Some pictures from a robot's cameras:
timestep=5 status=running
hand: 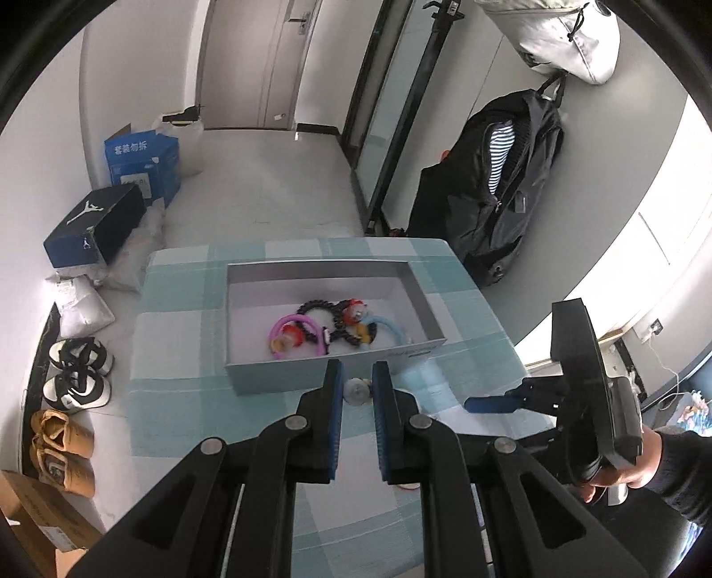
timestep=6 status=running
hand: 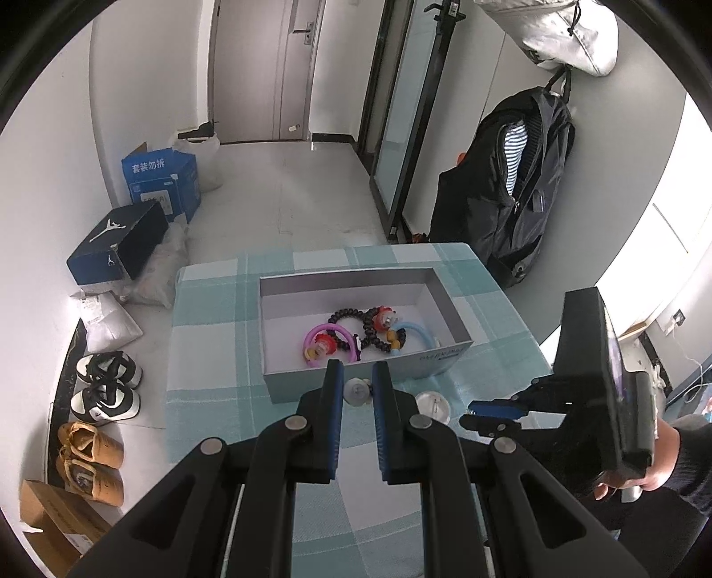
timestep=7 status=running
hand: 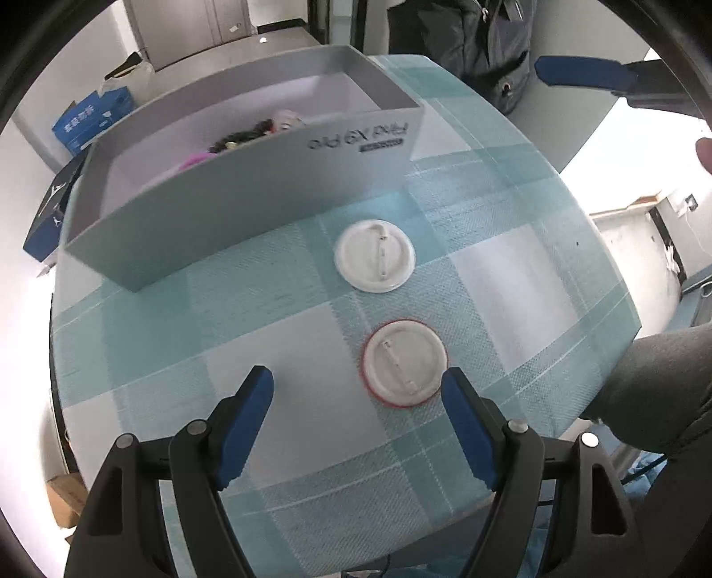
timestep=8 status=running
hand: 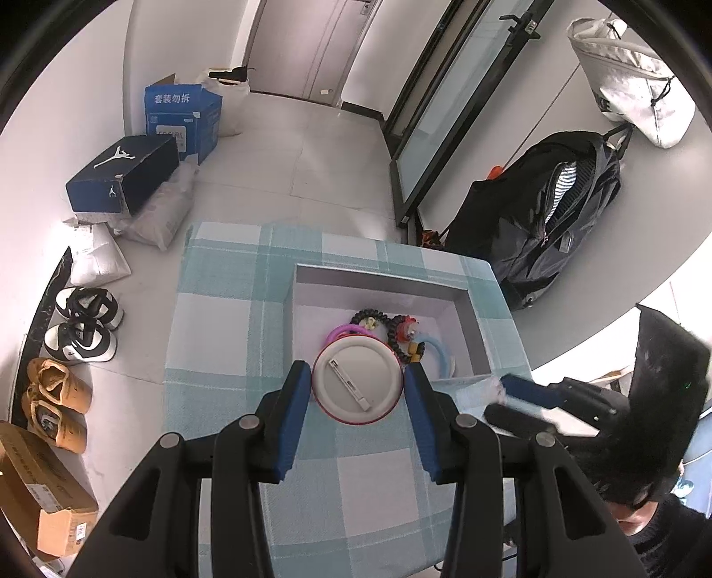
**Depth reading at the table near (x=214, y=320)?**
0.225 m

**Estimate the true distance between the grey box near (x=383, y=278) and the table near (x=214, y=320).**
0.158 m

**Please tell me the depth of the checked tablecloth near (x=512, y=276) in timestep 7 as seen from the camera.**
0.144 m

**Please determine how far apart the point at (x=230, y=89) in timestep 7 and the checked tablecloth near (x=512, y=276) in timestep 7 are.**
0.214 m

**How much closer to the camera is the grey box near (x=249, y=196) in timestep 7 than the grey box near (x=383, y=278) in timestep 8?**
0.132 m

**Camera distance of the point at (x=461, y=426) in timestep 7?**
0.088 m

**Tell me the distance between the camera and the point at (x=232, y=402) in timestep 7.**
0.085 m

